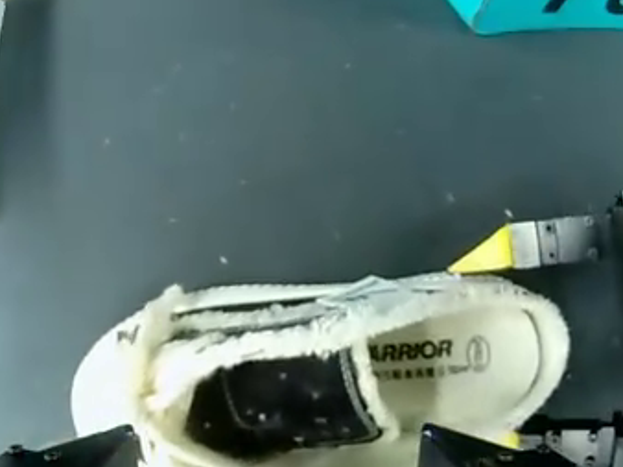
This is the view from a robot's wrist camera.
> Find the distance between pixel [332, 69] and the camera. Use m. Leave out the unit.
0.231
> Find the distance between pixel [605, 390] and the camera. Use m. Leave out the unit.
0.186
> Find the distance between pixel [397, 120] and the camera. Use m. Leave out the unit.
0.222
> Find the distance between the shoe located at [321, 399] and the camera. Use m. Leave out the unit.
0.139
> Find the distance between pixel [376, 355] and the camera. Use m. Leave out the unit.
0.182
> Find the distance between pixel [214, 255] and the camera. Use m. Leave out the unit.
0.221
